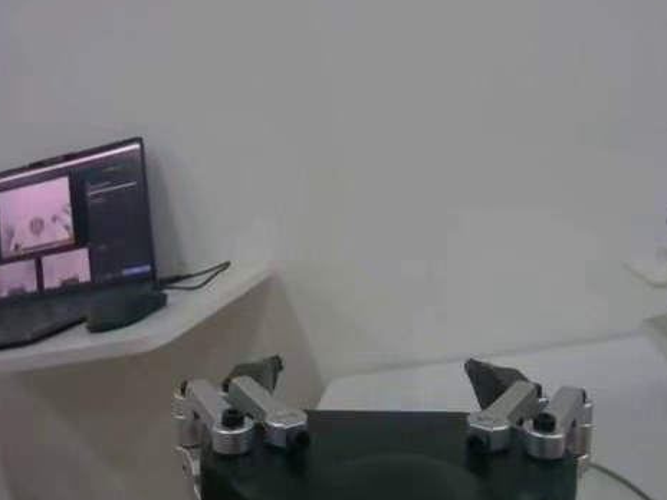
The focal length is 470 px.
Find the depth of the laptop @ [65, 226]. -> 84.6 cm.
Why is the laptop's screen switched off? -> It isn't off; the screen is lit and showing image windows.
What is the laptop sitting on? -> A white shelf
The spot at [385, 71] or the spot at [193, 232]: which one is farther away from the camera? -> The spot at [193, 232].
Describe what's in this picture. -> A two-fingered gripper with metal linkages is at the bottom of the view, with a laptop on a shelf at left and plain pale walls behind.
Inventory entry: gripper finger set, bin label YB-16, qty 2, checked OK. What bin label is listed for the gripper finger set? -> The bin label listed is YB-16.
